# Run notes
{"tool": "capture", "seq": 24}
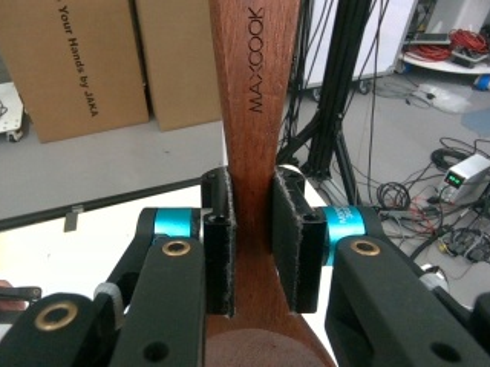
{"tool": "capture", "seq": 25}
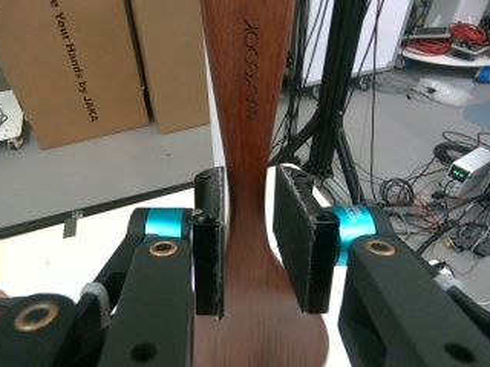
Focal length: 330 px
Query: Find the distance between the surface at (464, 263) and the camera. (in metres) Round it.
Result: 1.3m
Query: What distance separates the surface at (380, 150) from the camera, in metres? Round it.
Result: 1.8m
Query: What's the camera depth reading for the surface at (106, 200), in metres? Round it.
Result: 1.5m
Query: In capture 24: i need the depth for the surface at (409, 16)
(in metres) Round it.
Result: 2.2m
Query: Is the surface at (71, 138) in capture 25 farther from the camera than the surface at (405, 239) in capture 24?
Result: Yes
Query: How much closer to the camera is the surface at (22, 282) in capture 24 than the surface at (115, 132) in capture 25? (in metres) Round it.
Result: 1.4m
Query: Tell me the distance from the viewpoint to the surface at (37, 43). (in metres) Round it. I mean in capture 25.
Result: 1.4m
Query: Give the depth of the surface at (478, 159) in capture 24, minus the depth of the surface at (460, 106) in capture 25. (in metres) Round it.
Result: -0.6m
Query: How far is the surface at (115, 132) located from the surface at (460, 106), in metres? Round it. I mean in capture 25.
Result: 2.0m
